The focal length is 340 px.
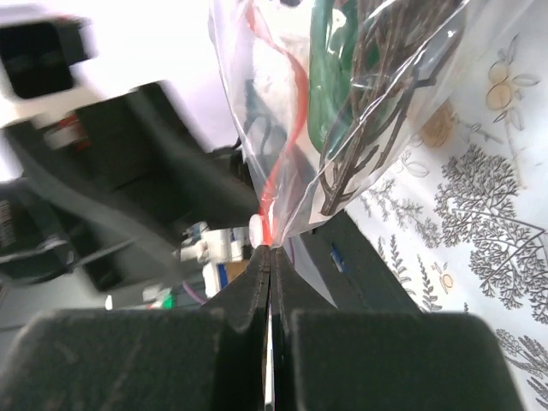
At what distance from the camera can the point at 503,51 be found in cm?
14.0

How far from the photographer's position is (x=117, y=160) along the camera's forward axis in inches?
7.64

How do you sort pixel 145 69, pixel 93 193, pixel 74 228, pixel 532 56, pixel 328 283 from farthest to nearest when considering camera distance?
pixel 145 69 > pixel 328 283 > pixel 74 228 > pixel 93 193 > pixel 532 56

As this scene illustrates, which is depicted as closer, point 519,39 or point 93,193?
point 519,39

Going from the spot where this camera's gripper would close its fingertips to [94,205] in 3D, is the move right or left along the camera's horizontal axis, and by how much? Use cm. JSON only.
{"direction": "left", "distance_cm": 8.1}

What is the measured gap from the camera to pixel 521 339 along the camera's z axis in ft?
0.49

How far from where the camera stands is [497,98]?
145mm

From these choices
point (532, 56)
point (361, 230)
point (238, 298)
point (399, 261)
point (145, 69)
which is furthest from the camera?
point (145, 69)

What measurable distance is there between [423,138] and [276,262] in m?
0.13

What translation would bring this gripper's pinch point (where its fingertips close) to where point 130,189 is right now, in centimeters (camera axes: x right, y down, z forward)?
(-8.3, -3.1, 4.7)

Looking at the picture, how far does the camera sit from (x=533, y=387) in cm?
14.8

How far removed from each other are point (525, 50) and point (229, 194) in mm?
138

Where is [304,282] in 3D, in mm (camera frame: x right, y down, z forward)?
(9, 22, 100)

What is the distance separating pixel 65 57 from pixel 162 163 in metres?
0.09

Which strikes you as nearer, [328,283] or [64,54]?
[64,54]

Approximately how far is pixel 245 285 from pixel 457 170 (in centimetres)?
13.6

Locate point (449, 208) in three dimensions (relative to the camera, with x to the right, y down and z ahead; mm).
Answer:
(96, 0, 183)

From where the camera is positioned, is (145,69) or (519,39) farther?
(145,69)

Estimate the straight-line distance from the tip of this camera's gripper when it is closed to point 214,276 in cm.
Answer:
71.1

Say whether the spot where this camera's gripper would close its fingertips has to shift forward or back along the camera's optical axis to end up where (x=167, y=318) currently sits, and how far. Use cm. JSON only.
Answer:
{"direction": "back", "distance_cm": 11.5}

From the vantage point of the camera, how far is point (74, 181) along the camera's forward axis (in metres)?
0.16

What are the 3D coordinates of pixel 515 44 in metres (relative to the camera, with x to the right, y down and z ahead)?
(0.098, -0.066, 0.134)

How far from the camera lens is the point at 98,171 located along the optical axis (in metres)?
0.19

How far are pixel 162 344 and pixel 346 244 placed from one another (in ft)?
1.01

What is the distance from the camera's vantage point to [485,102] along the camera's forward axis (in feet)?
0.50

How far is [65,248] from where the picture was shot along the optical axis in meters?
0.18

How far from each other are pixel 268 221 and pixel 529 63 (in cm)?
12.1
